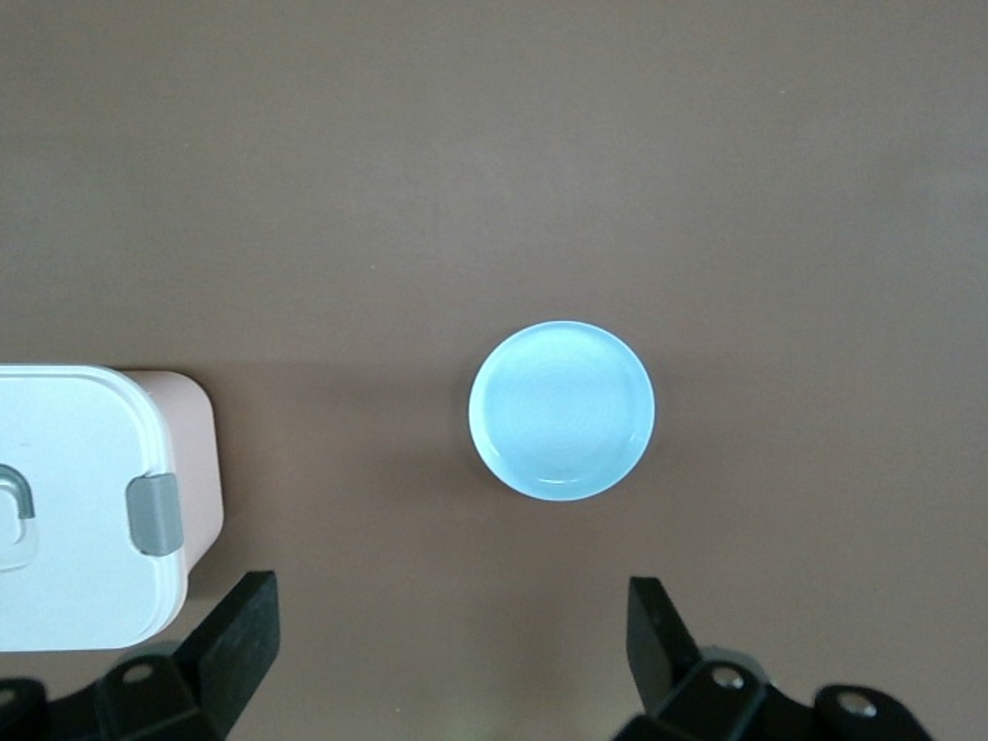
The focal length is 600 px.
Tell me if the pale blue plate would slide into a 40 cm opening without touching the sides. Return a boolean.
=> true
